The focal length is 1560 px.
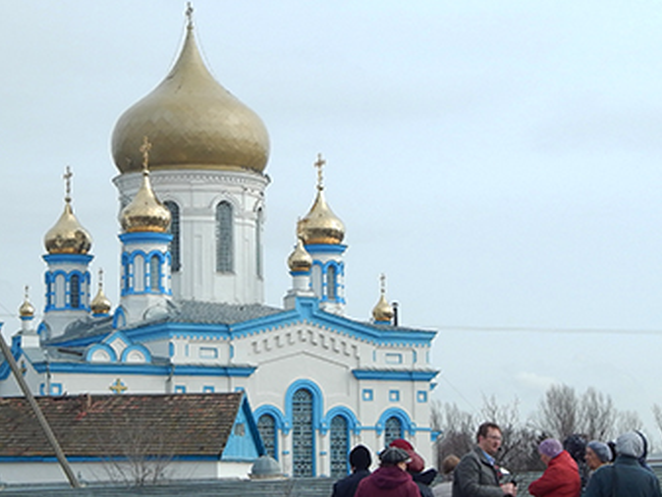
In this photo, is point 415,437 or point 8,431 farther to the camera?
point 415,437

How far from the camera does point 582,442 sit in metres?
12.3

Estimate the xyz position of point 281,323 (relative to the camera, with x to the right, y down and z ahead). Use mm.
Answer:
(-1684, 2558, 53322)

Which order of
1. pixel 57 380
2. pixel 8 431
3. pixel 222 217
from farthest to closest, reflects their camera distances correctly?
pixel 222 217
pixel 57 380
pixel 8 431

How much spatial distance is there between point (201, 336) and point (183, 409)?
17361 millimetres

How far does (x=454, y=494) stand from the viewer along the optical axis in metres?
11.3

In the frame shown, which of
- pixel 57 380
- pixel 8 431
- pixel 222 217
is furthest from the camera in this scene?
pixel 222 217

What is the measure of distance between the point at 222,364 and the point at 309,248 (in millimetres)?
9355

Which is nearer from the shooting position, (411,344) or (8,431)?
(8,431)

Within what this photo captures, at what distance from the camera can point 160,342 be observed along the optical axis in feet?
169

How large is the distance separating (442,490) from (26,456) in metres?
22.6

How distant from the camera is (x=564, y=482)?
12.0 meters

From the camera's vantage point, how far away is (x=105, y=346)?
5049 centimetres

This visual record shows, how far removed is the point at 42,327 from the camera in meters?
57.7

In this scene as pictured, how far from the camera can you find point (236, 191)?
2274 inches

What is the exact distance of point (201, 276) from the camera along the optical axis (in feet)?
189

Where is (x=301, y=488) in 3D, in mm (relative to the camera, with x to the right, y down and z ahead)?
(-550, 4480, 28962)

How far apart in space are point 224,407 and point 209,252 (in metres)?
23.4

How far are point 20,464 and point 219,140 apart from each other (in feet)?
82.7

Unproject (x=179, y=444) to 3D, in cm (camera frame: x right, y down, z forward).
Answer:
(-327, 425, 3352)

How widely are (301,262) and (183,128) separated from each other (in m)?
6.46

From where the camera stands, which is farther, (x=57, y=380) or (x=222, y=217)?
(x=222, y=217)

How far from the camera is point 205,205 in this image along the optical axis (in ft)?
187
